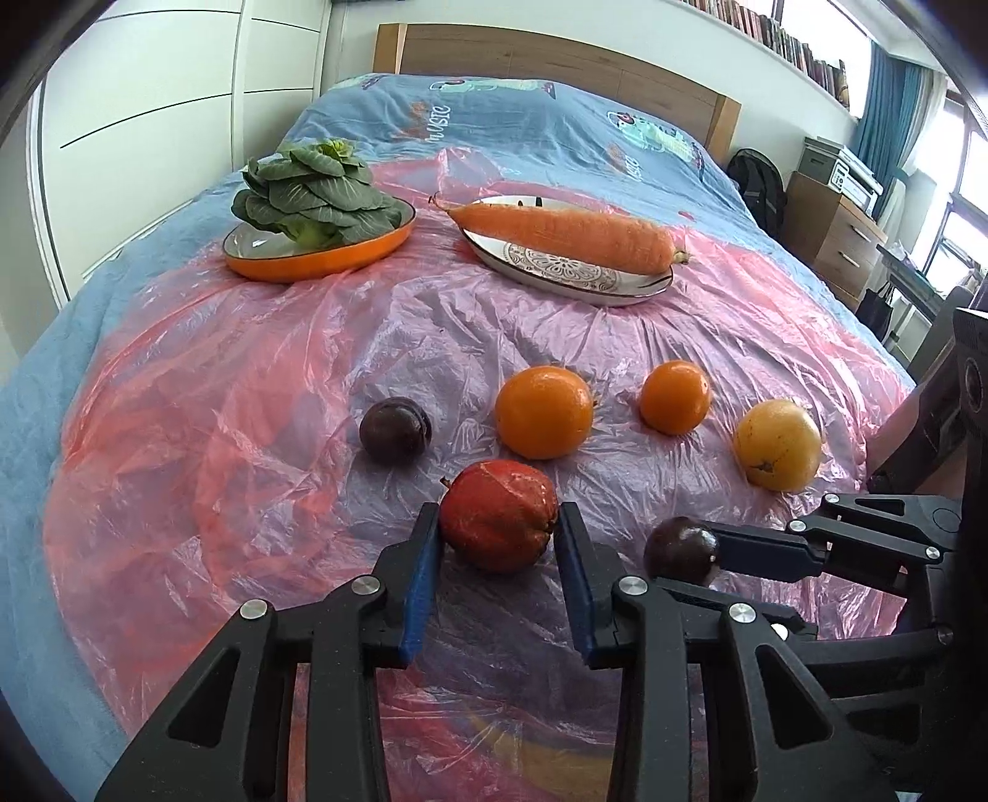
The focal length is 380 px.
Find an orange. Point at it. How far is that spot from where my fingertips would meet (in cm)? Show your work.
Where the fingertips would meet: at (494, 514), depth ≈ 13.1 cm
Orange: at (543, 410), depth ≈ 14.7 cm
Forward = object depth - fingertip depth = 14.7 - 13.1 = 1.6 cm
Right of the fingertips ≈ 1.9 cm
Down from the fingertips ≈ -3.7 cm
Straight-line distance = √(forward² + right² + down²) = √(1.6² + 1.9² + (-3.7)²) = 4.5 cm
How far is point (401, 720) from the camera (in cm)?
7.9
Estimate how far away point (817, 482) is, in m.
0.166
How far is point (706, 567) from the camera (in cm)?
10.4
